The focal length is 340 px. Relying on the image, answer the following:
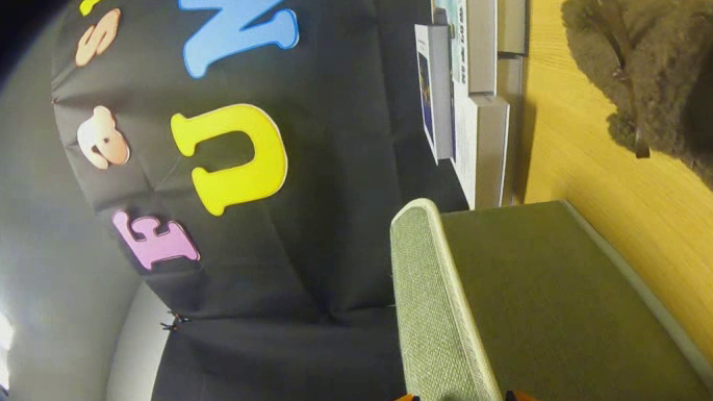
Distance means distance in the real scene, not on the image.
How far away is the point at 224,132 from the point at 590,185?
0.846 m

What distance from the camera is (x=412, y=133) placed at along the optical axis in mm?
815

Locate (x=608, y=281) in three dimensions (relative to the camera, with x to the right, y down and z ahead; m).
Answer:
(0.165, 0.057, 0.175)

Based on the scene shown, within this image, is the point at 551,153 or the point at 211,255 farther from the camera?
the point at 211,255

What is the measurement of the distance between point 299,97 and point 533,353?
2.584ft

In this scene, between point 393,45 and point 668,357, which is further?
point 393,45

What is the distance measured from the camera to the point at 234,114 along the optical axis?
2.691 feet

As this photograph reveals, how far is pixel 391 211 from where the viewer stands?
95.0 centimetres

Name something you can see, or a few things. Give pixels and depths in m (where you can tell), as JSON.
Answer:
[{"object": "wooden table", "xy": [680, 219], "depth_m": 0.134}, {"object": "storage box lid", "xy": [451, 343]}]

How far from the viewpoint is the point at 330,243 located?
1035mm

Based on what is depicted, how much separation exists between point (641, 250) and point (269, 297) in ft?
3.980

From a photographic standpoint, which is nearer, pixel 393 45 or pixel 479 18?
pixel 479 18

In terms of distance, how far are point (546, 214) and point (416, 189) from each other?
0.636 metres

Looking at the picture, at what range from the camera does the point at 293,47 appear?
719 mm

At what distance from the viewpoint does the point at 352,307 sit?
118.6 cm

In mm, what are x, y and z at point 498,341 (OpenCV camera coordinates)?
(73, 85, 155)

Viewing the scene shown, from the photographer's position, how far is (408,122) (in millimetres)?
799

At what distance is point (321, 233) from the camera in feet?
3.341
